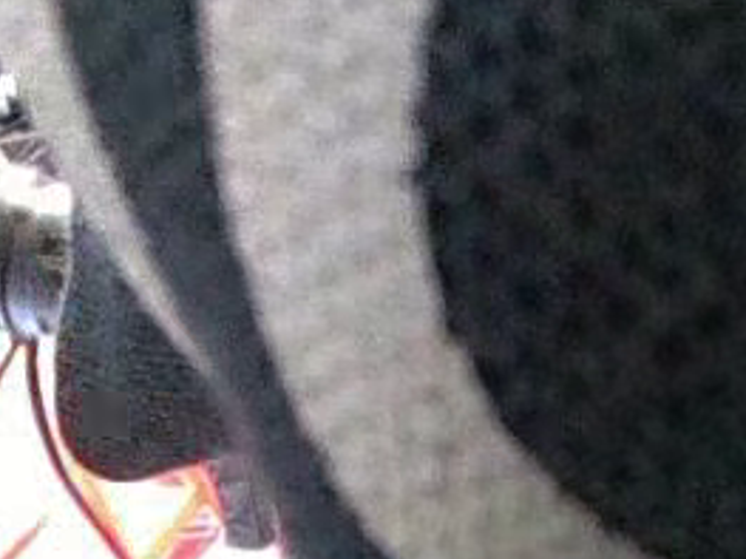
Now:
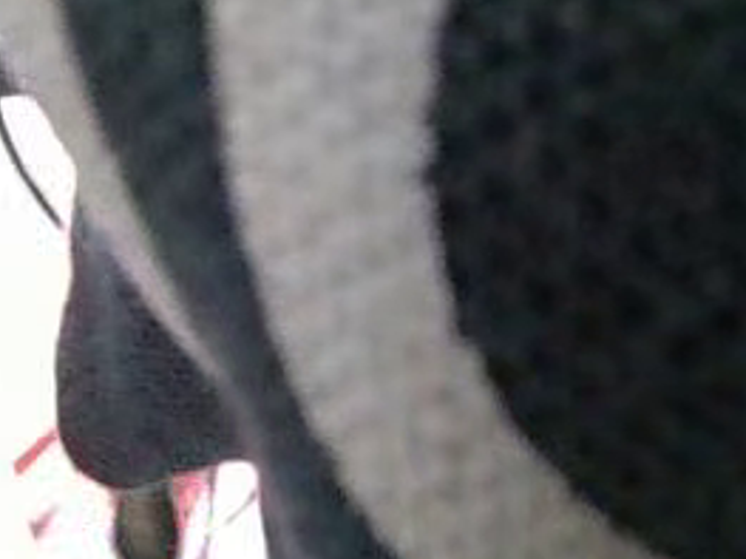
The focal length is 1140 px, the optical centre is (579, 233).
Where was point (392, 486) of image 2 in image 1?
moved
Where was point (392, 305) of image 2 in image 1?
moved
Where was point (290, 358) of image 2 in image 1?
moved
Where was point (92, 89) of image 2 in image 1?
on the gripper
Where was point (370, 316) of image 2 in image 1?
moved
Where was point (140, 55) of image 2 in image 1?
on the gripper
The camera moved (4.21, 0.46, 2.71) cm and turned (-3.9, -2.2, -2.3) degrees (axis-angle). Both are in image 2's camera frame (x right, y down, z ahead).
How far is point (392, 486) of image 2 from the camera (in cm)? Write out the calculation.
Same point in image 1: it moved, so can't triangulate
Depth ≈ 6.5 cm
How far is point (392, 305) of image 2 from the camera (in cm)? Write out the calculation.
Same point in image 1: it moved, so can't triangulate
Depth ≈ 6.1 cm
